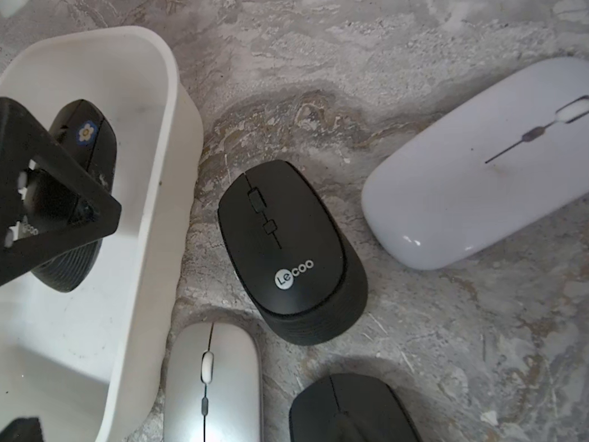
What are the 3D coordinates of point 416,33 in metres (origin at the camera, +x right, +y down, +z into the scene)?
(0.065, -0.100, 0.243)

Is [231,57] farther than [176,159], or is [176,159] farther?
[231,57]

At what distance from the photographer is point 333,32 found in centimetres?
25.4

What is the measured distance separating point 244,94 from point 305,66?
1.64 inches

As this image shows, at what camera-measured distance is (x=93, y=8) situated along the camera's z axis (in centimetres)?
31.2

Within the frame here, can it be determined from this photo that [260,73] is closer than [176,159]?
No

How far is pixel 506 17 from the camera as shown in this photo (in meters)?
0.235

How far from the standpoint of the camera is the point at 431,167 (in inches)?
8.01

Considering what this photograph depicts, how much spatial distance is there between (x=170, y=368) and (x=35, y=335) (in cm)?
13.4

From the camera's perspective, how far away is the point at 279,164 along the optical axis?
225 millimetres

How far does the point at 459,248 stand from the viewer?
0.197m

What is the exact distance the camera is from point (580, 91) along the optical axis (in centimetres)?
20.1

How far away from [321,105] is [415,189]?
0.078 m

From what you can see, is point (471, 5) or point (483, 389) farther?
point (471, 5)

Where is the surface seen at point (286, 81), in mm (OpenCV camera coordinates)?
(-8, -85, 254)

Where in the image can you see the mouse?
(103,153)

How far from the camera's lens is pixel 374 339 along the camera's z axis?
0.214 m

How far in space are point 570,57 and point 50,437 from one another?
34.0 centimetres
